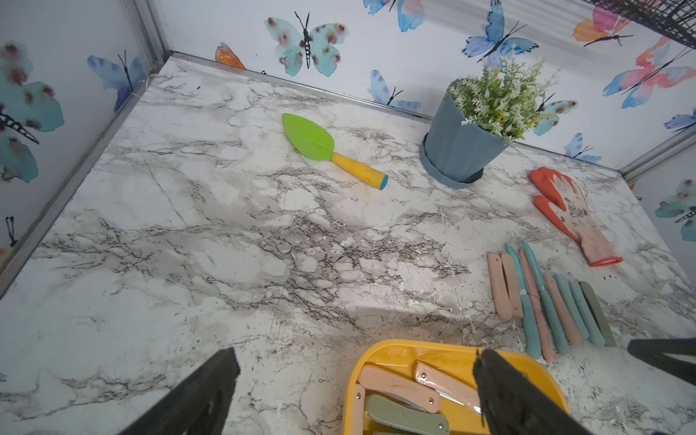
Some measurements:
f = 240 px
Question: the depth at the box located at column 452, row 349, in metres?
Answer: 0.260 m

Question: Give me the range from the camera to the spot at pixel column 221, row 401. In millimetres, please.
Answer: 85 mm

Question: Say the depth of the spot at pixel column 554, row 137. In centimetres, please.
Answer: 63.1 cm

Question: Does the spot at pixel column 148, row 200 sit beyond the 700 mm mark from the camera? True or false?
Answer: False

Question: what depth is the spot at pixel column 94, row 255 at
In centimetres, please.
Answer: 27.3 cm

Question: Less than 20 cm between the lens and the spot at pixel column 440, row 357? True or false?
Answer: False

